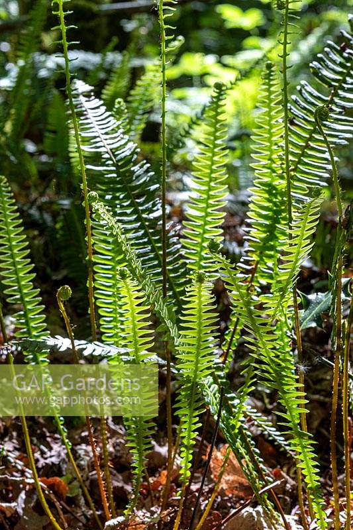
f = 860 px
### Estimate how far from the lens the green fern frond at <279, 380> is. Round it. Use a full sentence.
From the look of it, the green fern frond at <279, 380> is 0.79 m from the camera.

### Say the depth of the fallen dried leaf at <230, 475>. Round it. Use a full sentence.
From where the picture was taken, the fallen dried leaf at <230, 475> is about 1.05 m away.

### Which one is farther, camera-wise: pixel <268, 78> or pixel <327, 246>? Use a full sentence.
When pixel <268, 78> and pixel <327, 246> are compared by camera distance, the farther is pixel <327, 246>.

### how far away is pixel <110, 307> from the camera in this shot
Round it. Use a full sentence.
The estimated depth of pixel <110, 307> from the camera is 0.91 m.

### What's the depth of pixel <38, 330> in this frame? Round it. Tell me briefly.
Pixel <38, 330> appears at a camera distance of 0.92 m.

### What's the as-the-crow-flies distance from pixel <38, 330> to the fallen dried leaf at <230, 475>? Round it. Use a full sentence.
From pixel <38, 330> to the fallen dried leaf at <230, 475> it is 0.31 m.

